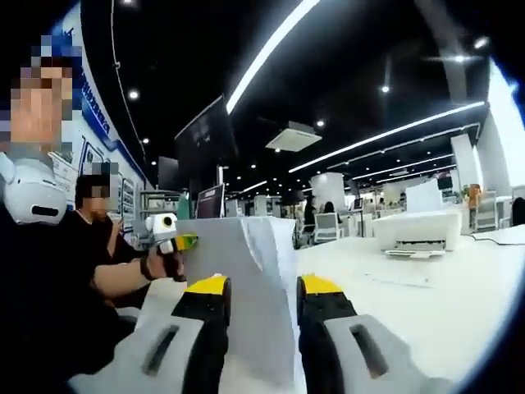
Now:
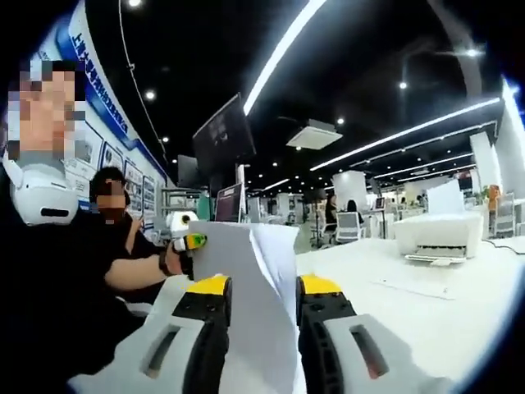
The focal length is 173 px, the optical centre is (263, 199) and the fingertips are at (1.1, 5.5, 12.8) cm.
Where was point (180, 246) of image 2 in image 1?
[167, 248]
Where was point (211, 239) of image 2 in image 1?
[202, 239]
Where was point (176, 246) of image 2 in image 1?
[163, 249]
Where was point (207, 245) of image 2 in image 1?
[198, 245]
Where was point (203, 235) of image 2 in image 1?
[195, 235]
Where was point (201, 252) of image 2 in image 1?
[192, 253]
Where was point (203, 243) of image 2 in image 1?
[194, 243]
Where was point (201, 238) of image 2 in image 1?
[192, 238]
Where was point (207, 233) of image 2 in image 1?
[198, 233]
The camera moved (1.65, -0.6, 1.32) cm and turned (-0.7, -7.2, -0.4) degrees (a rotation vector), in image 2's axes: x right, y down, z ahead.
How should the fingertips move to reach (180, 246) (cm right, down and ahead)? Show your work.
In image 1: (167, 248)
Lens distortion: too large to triangulate
Depth: about 29.9 cm
Right of the camera: about -16.1 cm
Down from the camera: about 9.2 cm
From the fingertips = (right, down, depth) - fingertips = (-16.1, 9.2, 29.9) - (1.1, 5.5, 12.8) = (-17.2, 3.7, 17.1) cm
Would the fingertips close on that exact spot? no
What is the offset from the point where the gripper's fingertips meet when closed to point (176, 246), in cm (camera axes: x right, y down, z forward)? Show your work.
In image 1: (163, 249)
Lens distortion: too large to triangulate
Depth: about 30.2 cm
Right of the camera: about -17.0 cm
Down from the camera: about 9.4 cm
From the fingertips = (right, down, depth) - fingertips = (-17.0, 9.4, 30.2) - (1.1, 5.5, 12.8) = (-18.1, 3.9, 17.4) cm
Would the fingertips close on that exact spot? no
